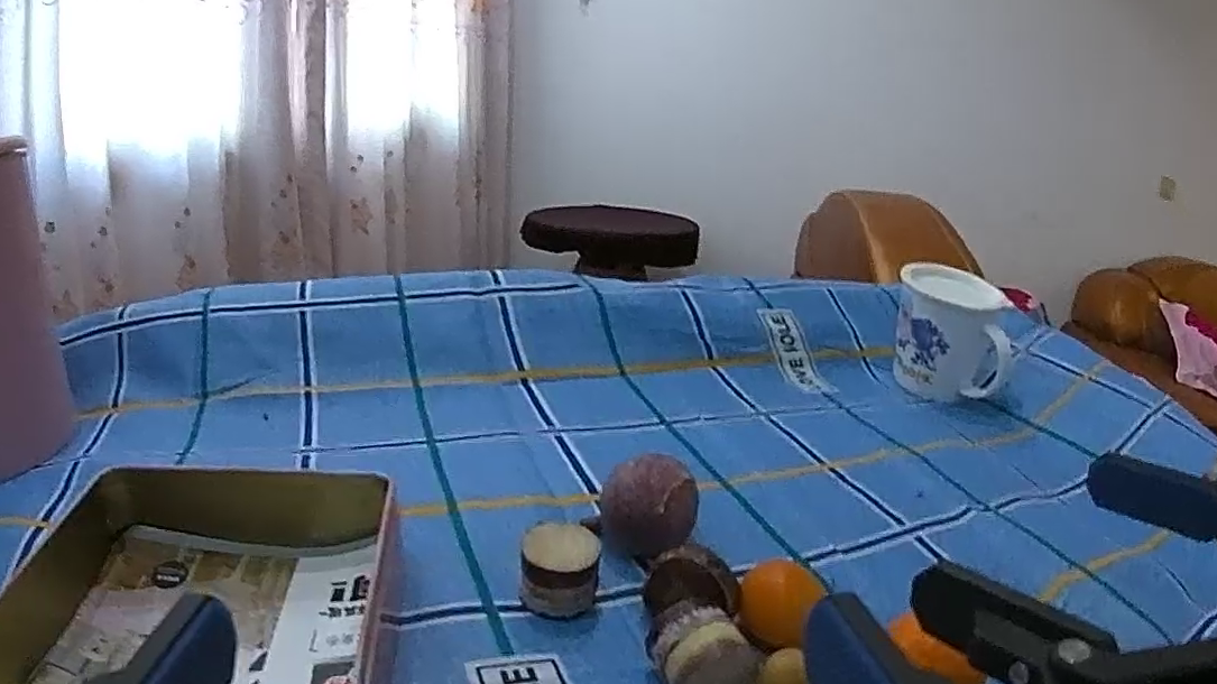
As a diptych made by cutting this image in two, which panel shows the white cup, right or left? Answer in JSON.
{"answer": "right"}
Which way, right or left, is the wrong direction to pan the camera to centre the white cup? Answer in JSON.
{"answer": "left"}
